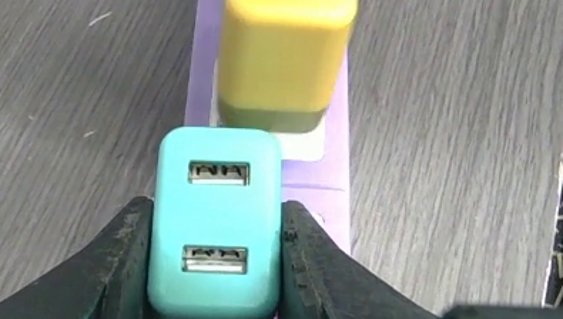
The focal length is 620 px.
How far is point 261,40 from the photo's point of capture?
0.121 m

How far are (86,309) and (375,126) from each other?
156 mm

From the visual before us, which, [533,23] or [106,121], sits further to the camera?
[533,23]

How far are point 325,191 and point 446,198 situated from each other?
0.058 metres

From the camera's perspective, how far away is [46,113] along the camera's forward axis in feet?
0.683

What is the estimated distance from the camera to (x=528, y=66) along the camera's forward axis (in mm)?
239

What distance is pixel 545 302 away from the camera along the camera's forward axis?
20.1 centimetres

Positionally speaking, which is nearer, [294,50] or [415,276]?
[294,50]

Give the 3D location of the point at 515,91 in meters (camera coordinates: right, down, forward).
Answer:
(0.085, -0.025, 0.233)

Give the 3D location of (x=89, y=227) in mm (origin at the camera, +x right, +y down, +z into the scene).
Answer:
(-62, 22, 194)

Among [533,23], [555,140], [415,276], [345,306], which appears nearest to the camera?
[345,306]

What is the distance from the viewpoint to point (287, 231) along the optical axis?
121 millimetres

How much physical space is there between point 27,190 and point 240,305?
11.3cm

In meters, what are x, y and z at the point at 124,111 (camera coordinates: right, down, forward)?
(-0.055, -0.017, 0.212)

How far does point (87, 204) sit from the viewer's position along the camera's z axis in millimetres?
196

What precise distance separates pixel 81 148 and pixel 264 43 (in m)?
0.107

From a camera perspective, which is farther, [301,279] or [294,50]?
[294,50]

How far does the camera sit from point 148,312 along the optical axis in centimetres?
12.1

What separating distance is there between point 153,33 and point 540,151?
0.476ft

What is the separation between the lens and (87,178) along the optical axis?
20.0cm

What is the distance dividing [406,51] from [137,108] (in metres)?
0.102

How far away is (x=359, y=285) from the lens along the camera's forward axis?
0.094 m

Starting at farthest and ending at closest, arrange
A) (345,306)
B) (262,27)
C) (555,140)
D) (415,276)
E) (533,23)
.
(533,23) > (555,140) > (415,276) > (262,27) > (345,306)
